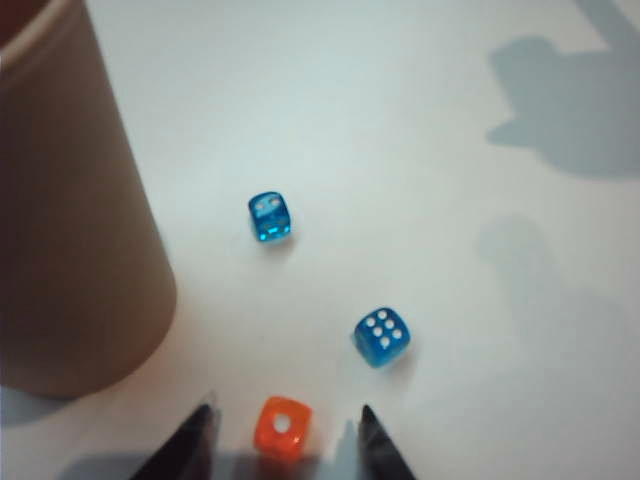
The blue die at pixel (383, 337) and the orange die at pixel (285, 417): distance?
Options: 5.0 cm | 3.2 cm
Answer:
3.2 cm
Please work out how wide the blue die at pixel (383, 337) is.
Options: 2.6 cm | 1.4 cm
Answer:
1.4 cm
What gripper opening do I need for the orange die at pixel (285, 417)?
Answer:
1.2 cm
